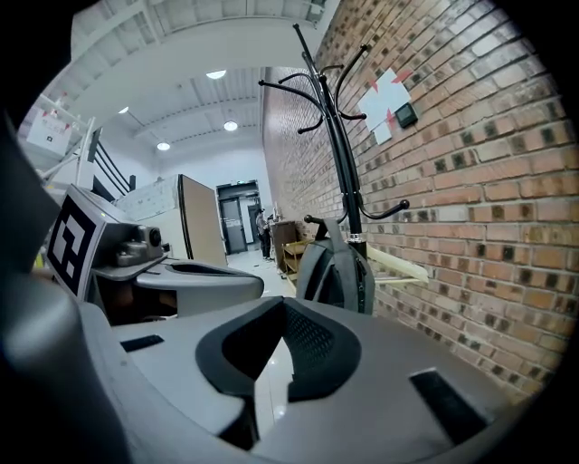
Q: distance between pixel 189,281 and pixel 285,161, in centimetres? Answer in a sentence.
In the real scene, pixel 189,281 and pixel 285,161 are separated by 258.2 cm, point to point.
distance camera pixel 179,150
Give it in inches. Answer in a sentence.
From the viewpoint of this photo, pixel 179,150 is 175.9 in away.
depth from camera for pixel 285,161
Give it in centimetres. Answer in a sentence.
The depth of pixel 285,161 is 230.7 cm.
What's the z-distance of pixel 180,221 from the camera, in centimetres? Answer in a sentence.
Pixel 180,221 lies at roughly 122.6 cm from the camera.
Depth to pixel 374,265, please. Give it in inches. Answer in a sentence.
Pixel 374,265 has a depth from the camera of 28.3 in.
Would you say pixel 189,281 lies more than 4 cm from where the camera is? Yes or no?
Yes
